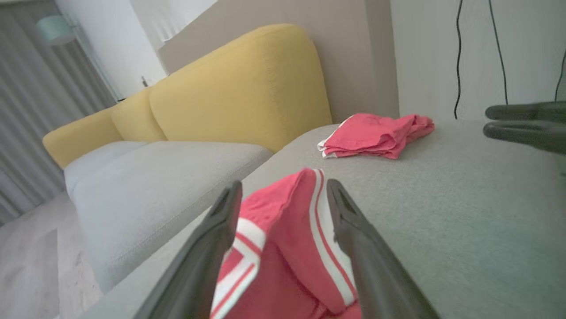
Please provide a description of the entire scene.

A sofa with a grey seat and a yellow backrest extends across an indoor room. Two red fabric items with white details rest on the grey surface, one folded towards the back and the other rumpled between dark gripper fingers in the foreground. Another dark gripper-like part enters from the right, and grey curtains hang on the left.

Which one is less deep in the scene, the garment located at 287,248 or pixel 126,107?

the garment located at 287,248

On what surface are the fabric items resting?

They are resting on the grey seat of a sofa.

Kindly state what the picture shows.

The picture shows red and white fabric items on a grey and yellow sofa, with dark gripper fingers in the foreground.

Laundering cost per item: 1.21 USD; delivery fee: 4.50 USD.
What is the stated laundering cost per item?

The stated laundering cost is 1.21 USD per item.

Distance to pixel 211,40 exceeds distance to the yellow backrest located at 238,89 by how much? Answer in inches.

15.4 in

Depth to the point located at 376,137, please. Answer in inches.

13.8 in

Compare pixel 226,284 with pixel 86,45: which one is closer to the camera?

pixel 226,284

